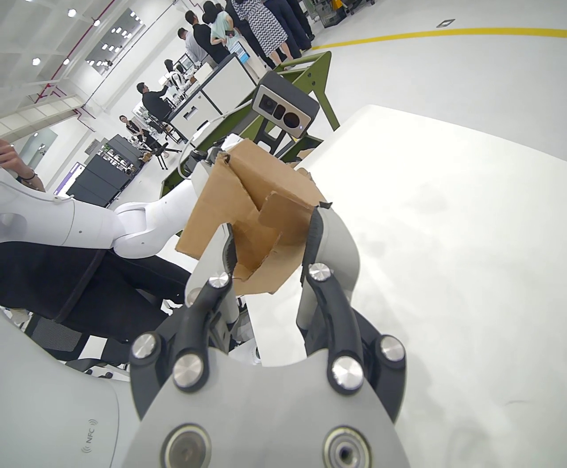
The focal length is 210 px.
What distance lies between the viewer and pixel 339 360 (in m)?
0.058

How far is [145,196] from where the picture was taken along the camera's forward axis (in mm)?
3241

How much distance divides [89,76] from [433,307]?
7.058 meters

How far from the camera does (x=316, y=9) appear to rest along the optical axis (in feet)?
10.656

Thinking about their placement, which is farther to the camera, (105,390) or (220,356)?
(105,390)

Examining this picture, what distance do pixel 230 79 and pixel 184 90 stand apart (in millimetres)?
2336

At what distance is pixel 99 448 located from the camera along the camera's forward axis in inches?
9.17

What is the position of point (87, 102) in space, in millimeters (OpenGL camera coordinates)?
(-4186, 2804, -4501)

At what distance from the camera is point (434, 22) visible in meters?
1.768

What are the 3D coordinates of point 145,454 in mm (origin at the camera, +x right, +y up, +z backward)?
(-28, -49, -42)

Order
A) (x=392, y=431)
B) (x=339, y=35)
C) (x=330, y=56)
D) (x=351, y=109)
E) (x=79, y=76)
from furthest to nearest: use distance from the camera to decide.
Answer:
(x=79, y=76) → (x=339, y=35) → (x=351, y=109) → (x=330, y=56) → (x=392, y=431)

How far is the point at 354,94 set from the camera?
6.231 ft

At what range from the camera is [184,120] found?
1466 millimetres

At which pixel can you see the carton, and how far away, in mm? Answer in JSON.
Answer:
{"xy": [261, 214], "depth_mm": 134}

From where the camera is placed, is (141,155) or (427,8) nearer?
(427,8)

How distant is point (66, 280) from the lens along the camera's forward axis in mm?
571

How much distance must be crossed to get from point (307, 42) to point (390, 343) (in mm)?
3999

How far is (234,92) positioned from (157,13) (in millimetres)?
5416
